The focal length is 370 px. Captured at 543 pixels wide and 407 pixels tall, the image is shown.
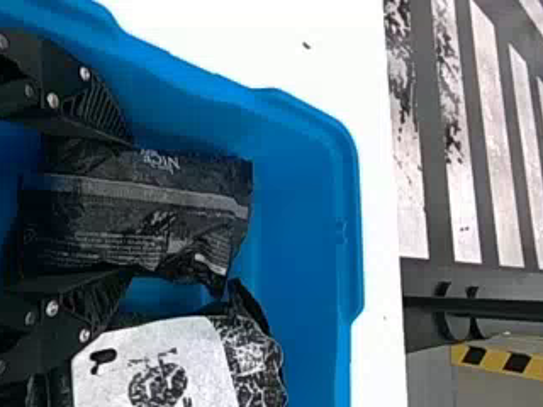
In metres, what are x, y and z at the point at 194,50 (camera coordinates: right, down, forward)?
(-0.056, -0.111, 0.261)

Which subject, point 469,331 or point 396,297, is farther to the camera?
point 469,331

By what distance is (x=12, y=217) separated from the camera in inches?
6.68

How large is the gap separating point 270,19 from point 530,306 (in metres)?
1.231

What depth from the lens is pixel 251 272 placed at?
0.253 m

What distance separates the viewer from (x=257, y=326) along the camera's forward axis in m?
0.187

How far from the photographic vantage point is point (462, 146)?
2.601m

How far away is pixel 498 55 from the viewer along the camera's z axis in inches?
138.51

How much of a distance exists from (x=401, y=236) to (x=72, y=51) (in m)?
1.889

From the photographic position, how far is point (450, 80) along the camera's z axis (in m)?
2.643

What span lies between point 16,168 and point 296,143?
15.4 cm

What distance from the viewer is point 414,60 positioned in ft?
7.542

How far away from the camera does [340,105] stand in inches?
14.61

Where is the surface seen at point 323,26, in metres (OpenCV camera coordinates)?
(0.052, -0.181, 0.375)

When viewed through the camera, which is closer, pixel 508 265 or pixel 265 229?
pixel 265 229

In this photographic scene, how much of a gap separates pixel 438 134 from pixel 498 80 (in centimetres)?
159.4

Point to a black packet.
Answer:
(184, 217)

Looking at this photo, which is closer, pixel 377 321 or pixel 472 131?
pixel 377 321
